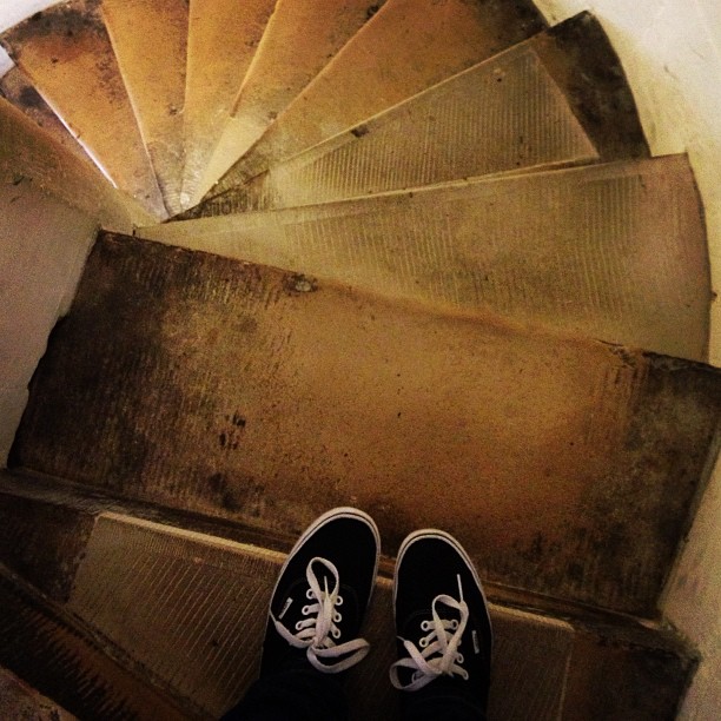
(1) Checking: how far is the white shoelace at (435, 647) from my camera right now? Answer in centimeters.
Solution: 96.6 cm
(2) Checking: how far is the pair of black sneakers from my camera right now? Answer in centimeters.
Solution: 99.6 cm
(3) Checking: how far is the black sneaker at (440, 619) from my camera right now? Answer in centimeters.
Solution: 99.0 cm
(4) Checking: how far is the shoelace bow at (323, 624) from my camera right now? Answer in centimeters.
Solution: 97.0 cm
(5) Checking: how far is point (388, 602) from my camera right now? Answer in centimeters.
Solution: 101.8 cm
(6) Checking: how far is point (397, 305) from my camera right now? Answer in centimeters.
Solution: 103.0 cm
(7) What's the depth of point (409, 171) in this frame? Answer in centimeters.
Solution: 116.2 cm
